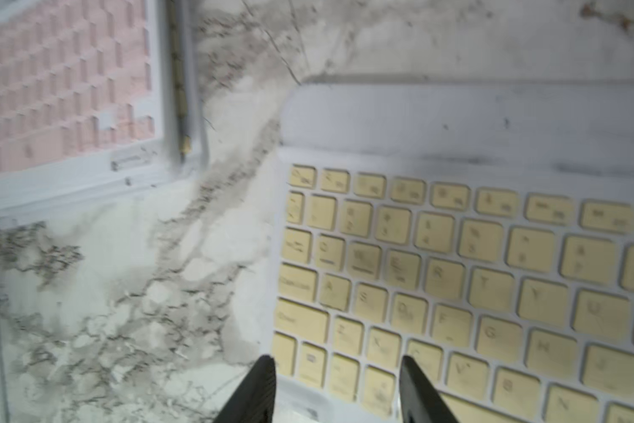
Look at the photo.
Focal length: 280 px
Q: gripper-frame offset to the pink keypad @ x=58, y=67?
Options: right: 17.2 centimeters, up: 8.6 centimeters and forward: 12.8 centimeters | left: 17.2 centimeters, up: 8.6 centimeters and forward: 12.8 centimeters | left: 17.2 centimeters, down: 8.6 centimeters and forward: 12.8 centimeters | right: 17.2 centimeters, down: 8.6 centimeters and forward: 12.8 centimeters
A: left: 17.2 centimeters, up: 8.6 centimeters and forward: 12.8 centimeters
